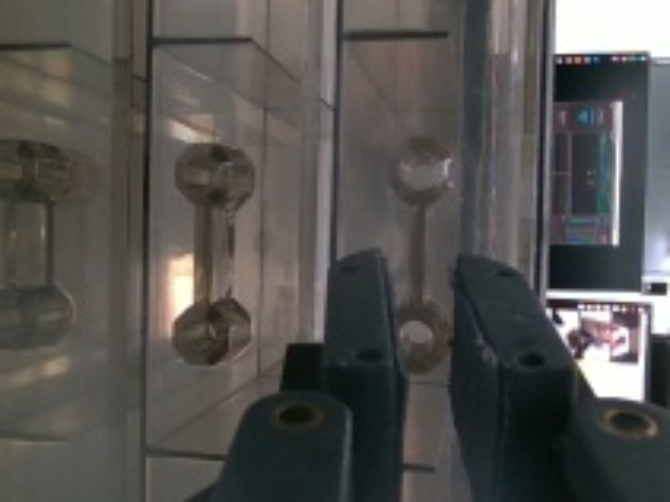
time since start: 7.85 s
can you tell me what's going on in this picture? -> a dark two-fingered gripper is reaching toward a dumbbell-shaped handle on one of several clear panels, with lit screens off to the right.
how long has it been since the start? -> it's been 7.85 seconds since the start.
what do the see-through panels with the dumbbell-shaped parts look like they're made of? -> they look like clear plastic, maybe acrylic.
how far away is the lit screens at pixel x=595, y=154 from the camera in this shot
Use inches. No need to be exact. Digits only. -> 70
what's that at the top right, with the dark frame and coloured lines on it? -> a computer screen
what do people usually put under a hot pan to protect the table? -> a trivet
